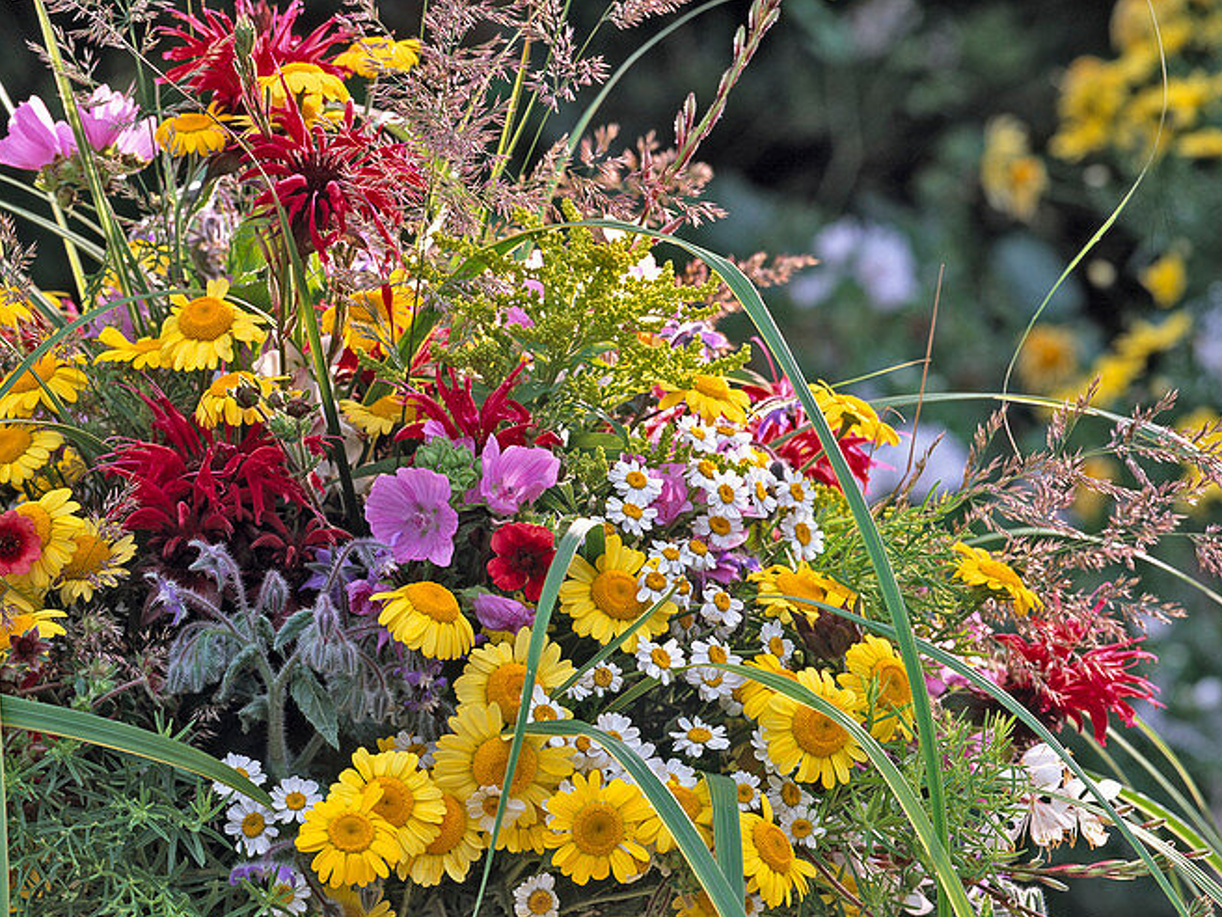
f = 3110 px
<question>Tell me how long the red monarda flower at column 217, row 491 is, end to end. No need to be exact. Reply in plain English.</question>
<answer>7 centimetres or so.</answer>
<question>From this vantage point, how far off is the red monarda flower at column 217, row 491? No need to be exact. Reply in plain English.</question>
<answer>Depth: 93 centimetres.</answer>
